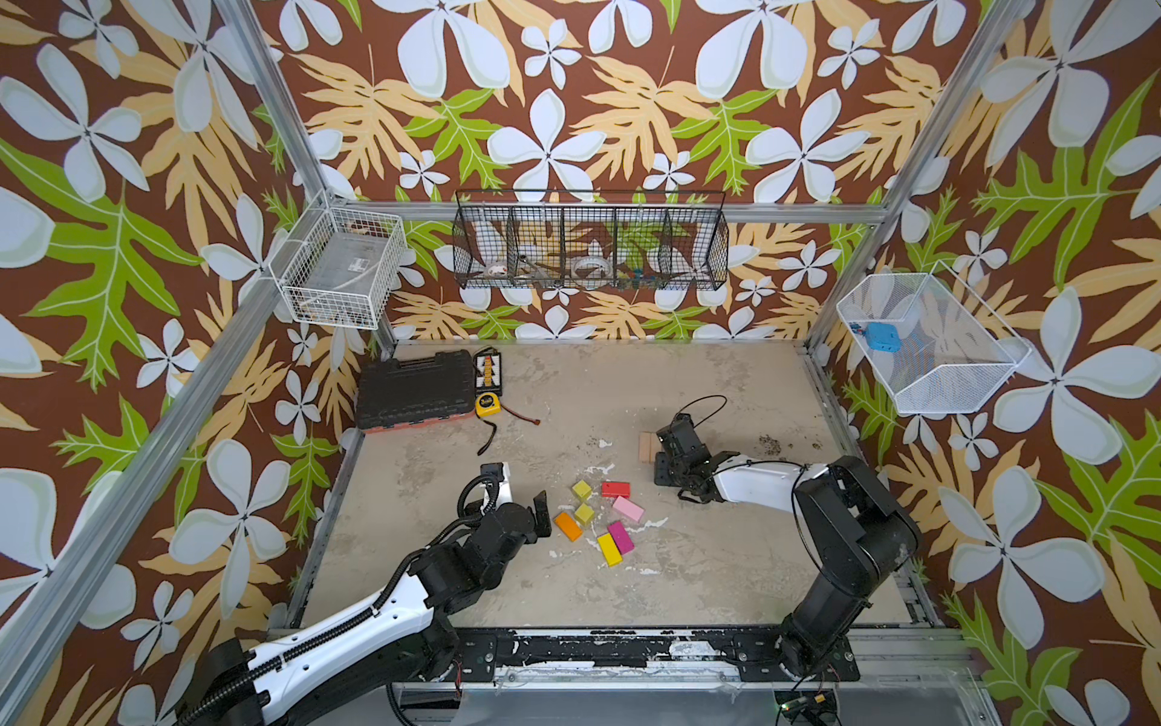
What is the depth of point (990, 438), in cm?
71.6
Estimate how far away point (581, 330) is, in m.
1.242
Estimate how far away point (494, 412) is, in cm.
106.7
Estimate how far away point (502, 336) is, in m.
1.258
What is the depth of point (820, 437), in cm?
104.8
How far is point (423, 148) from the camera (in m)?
0.863
